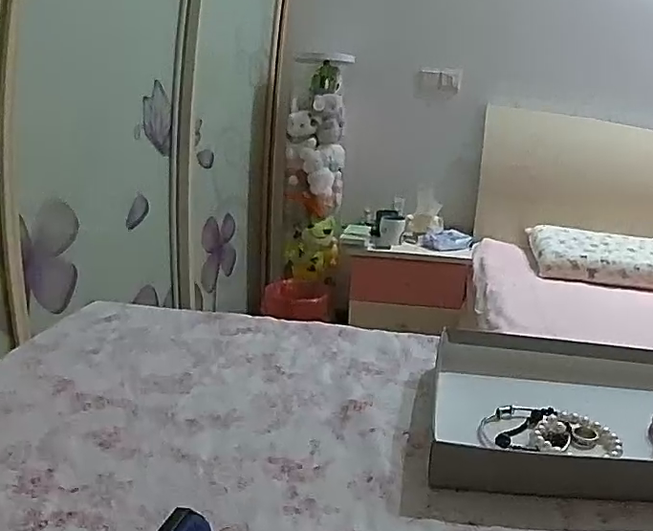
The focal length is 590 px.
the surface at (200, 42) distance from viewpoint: 1.620 metres
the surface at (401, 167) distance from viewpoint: 2.444 metres
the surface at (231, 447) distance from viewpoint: 0.395 metres
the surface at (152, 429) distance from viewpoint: 0.414 metres
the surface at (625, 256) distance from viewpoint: 1.929 metres
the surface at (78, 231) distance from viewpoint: 1.249 metres
